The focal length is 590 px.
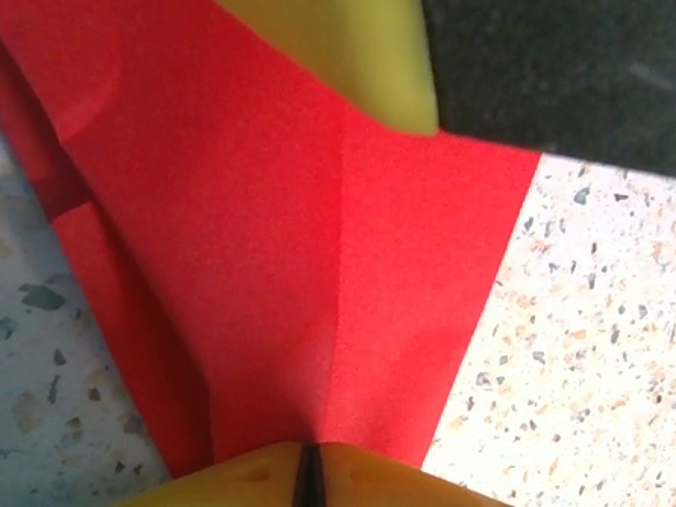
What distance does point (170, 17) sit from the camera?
0.214 feet

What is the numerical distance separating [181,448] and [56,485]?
0.054 ft

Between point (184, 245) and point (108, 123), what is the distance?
0.057ft

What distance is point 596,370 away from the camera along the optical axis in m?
0.13

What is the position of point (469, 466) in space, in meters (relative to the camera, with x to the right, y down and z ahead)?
(0.025, 0.041, 0.115)

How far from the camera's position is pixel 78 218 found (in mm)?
68

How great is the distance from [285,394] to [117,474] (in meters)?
0.03

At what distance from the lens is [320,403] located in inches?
3.51

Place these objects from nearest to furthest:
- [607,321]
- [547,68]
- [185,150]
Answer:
[547,68] < [185,150] < [607,321]

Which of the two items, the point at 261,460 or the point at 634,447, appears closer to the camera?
the point at 261,460

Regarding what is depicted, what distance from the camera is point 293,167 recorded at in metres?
0.08

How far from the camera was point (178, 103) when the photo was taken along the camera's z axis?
0.07 m

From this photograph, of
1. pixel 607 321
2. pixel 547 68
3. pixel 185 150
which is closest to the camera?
pixel 547 68

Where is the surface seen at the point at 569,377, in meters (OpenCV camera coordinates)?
(0.048, 0.026, 0.126)

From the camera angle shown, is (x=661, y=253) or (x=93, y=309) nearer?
(x=93, y=309)

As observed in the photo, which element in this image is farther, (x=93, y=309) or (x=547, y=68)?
(x=93, y=309)

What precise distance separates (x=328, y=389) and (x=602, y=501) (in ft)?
0.29

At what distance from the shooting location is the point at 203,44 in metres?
0.07

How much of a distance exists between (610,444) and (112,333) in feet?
0.38

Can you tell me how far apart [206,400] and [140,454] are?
0.039 feet

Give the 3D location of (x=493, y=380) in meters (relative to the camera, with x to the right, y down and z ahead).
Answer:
(0.029, 0.024, 0.114)

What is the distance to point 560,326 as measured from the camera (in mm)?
121

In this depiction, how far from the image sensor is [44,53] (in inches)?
2.43
